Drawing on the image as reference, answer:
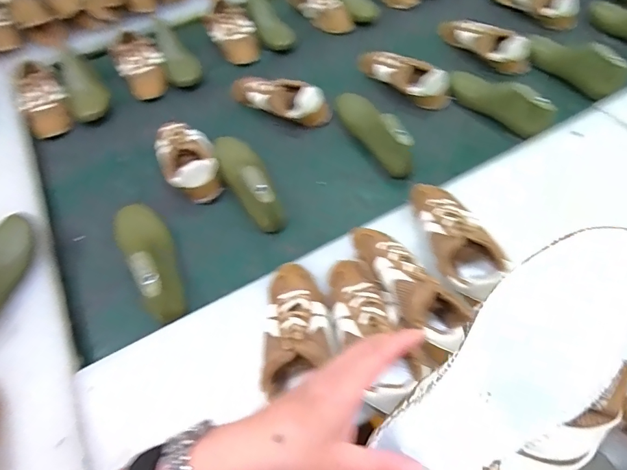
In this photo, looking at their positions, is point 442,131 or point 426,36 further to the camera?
point 426,36

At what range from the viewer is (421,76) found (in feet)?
2.792

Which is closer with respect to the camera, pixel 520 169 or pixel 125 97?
pixel 520 169

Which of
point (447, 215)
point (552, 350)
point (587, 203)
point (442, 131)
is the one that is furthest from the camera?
point (442, 131)

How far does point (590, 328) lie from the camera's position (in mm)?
237

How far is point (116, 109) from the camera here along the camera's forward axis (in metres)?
0.933

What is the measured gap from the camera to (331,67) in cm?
103.7

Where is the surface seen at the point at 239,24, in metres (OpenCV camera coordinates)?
(-0.193, -0.544, 1.034)

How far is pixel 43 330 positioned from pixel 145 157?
407 mm

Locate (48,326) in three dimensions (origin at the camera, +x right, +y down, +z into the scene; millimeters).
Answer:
(-410, 141, 616)

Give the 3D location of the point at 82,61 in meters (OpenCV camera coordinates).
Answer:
(-0.574, -0.429, 0.990)

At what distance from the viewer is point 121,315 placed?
630mm

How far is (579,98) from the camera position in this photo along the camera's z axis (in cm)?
91.1

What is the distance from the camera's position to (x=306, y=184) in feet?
2.675

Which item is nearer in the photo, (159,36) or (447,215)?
(447,215)

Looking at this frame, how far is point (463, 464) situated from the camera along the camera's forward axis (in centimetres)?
24.9

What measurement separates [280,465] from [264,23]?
3.494 ft

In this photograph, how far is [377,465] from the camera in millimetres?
235

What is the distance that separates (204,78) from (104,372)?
738mm

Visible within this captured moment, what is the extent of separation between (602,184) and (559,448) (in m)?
0.620

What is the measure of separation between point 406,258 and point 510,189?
30.7 cm

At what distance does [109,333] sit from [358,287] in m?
0.392

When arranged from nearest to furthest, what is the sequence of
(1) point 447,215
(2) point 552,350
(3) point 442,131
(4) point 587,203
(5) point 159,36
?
(2) point 552,350
(1) point 447,215
(4) point 587,203
(3) point 442,131
(5) point 159,36
